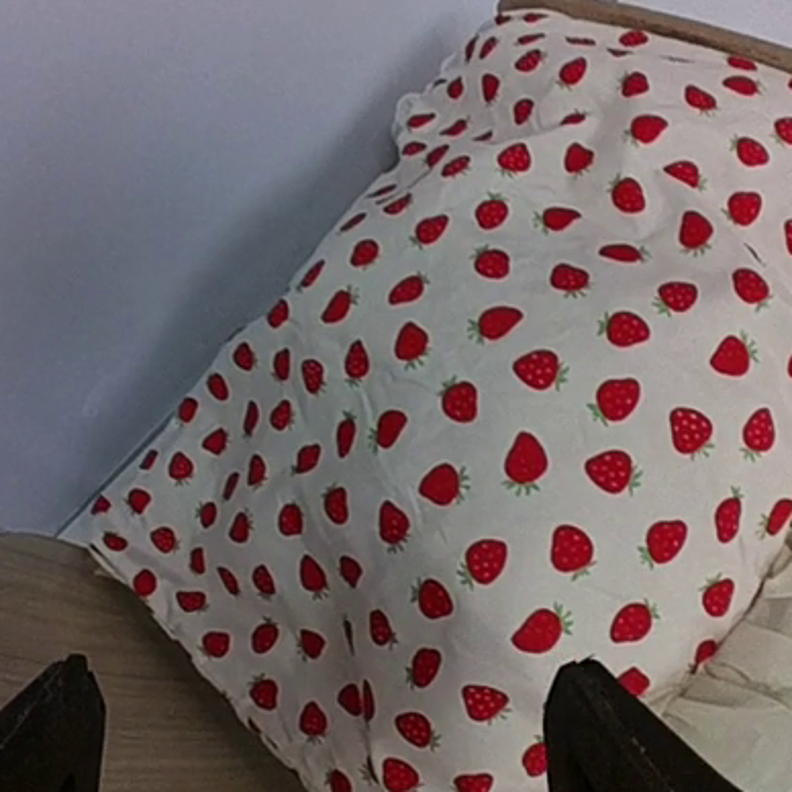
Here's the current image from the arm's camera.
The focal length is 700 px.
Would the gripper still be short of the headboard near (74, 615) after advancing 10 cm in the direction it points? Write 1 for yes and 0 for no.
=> 1
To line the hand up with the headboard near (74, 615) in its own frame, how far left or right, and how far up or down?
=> It's 138 mm left and 189 mm down.
